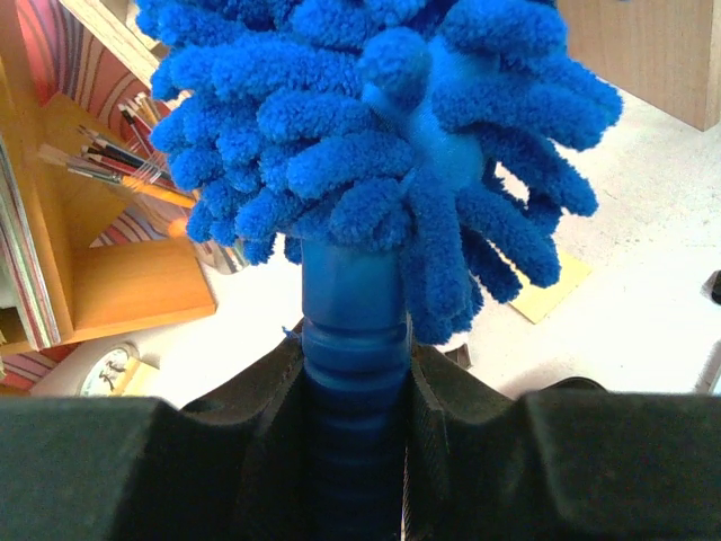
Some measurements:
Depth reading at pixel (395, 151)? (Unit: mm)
Approx. 77 mm

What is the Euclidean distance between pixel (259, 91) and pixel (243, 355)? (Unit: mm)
Approx. 362 mm

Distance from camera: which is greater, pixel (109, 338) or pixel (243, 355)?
Pixel (109, 338)

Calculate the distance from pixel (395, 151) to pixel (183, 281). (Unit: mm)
Approx. 451 mm

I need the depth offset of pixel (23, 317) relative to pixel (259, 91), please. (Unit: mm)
Approx. 278 mm

